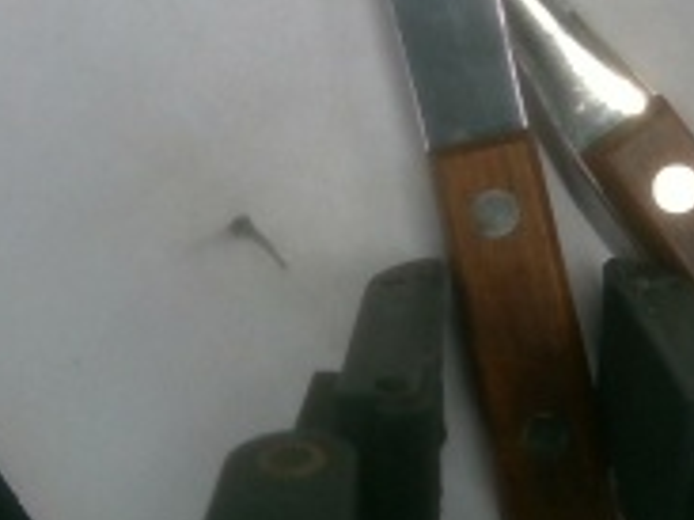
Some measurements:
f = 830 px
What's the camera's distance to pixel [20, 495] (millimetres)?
116
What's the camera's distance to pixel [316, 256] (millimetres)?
112
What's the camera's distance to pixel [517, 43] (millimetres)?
104
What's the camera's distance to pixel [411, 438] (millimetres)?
69
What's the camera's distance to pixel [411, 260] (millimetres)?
110
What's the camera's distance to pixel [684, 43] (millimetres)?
106
